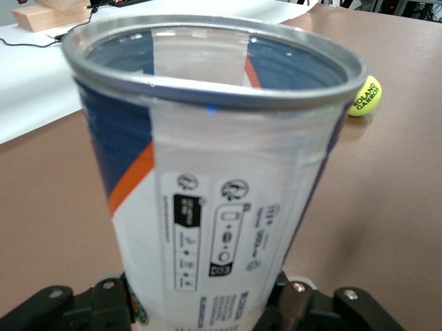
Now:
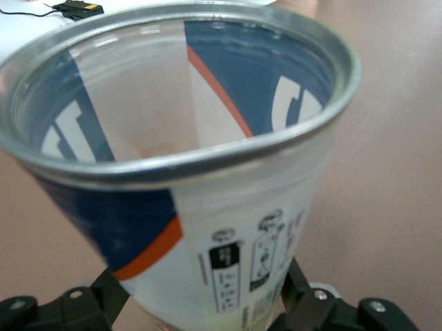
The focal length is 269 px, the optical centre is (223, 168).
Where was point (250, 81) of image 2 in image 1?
hidden
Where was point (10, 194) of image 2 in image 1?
[3, 236]
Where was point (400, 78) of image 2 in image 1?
[398, 104]
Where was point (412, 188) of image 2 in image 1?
[416, 224]
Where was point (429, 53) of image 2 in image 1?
[425, 77]
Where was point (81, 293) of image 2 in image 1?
on the gripper
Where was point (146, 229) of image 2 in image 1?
on the gripper
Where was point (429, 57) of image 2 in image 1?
[426, 81]
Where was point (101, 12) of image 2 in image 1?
hidden
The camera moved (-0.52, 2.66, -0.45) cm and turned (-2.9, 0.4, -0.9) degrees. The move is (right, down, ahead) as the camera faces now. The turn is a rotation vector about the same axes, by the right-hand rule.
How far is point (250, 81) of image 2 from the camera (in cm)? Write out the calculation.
Same point in image 1: hidden, so can't triangulate
Estimated depth ≈ 14.6 cm
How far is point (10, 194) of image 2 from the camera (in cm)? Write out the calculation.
Same point in image 1: (3, 236)
Lens distortion: small
Corrected for the turn = (3, 236) rotated by (2.9, -0.4, 0.9) degrees = (1, 219)
Parallax in y = 219 − 194 = 25 px
Pixels from centre = 219 − 168 = 51 px
Depth = (focal length × move down − pixels from centre × move ahead) / parallax = (269 × 2.66 − 51 × (-0.45)) / 25 = (715.54 − (-22.95)) / 25 = 738.49 / 25 = 29.5 cm
